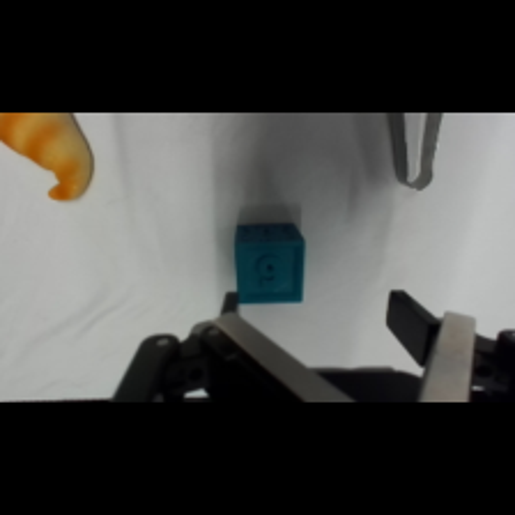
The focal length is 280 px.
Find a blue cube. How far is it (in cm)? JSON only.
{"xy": [270, 263], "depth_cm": 22.6}
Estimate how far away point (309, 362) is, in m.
0.33
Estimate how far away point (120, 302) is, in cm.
28.9
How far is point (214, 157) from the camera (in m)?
0.24
